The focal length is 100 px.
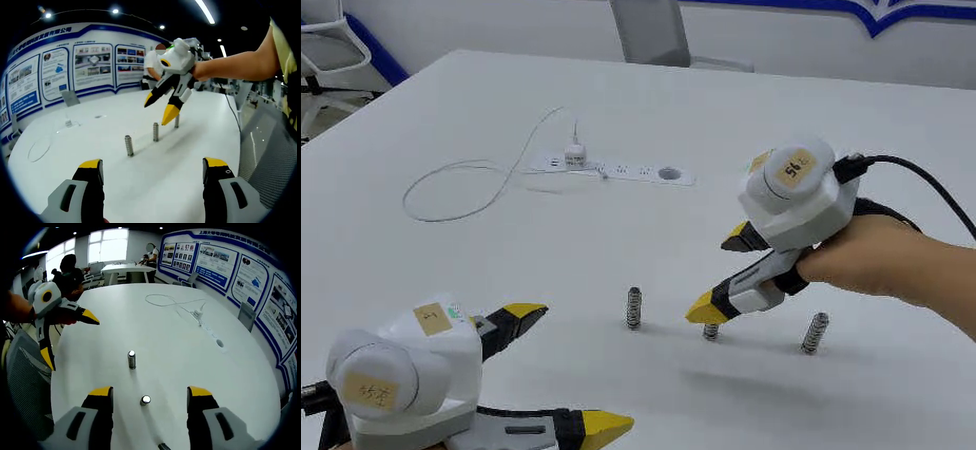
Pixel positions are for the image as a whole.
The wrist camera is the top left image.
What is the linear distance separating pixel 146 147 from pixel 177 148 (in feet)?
0.282

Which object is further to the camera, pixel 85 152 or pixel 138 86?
pixel 138 86

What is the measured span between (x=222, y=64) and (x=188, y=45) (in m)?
0.104

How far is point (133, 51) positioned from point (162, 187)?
278.9cm

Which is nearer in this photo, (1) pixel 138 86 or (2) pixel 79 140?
(2) pixel 79 140

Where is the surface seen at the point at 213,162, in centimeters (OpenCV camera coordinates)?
(6.4, 5.0, 7.8)

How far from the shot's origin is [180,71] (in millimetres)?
200

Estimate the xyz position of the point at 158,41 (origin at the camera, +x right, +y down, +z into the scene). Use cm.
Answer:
(25.5, -242.2, 265.7)

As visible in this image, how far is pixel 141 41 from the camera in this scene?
2.259m

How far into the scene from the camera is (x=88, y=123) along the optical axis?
0.394m

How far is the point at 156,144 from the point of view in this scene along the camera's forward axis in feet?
0.891

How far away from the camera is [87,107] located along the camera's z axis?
65.8cm

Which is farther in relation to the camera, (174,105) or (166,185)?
(174,105)

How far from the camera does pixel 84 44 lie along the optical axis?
132.4 cm

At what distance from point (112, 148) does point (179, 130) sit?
232mm

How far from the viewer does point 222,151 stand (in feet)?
0.694

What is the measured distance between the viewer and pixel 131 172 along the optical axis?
0.590ft

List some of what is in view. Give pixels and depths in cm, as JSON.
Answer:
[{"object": "pins", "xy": [156, 132], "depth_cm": 27.4}]
